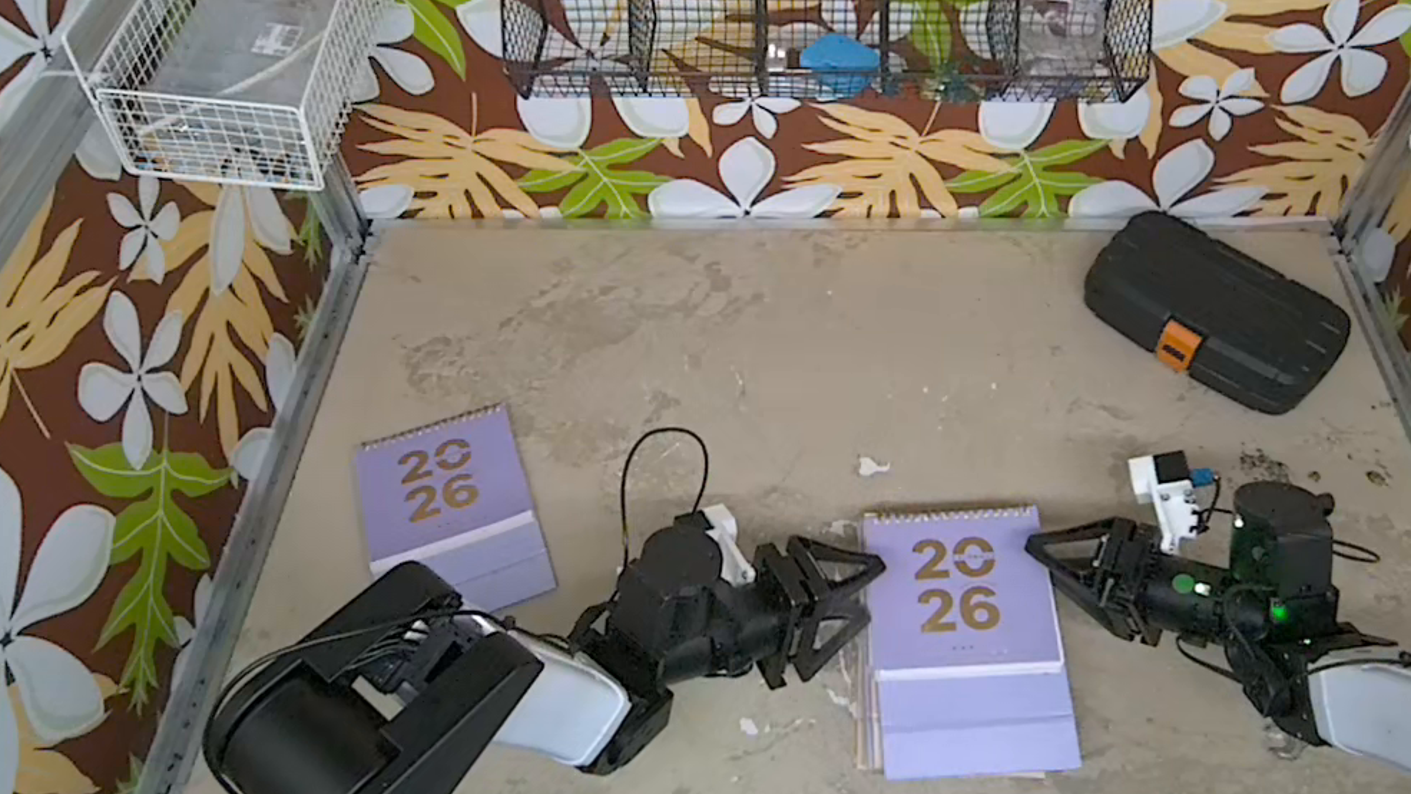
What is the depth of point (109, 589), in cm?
84.0
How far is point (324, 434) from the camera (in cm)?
105.9
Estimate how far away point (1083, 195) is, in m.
1.247
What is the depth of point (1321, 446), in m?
1.048
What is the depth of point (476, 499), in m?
0.991
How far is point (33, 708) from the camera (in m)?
0.749
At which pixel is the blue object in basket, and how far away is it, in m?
(844, 69), 0.945 m
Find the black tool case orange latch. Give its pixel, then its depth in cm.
(1252, 333), 106.1 cm
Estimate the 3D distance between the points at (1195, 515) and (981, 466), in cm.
24.3
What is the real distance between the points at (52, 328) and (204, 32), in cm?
27.6
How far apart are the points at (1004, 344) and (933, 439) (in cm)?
14.8
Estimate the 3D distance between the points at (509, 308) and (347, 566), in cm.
32.6
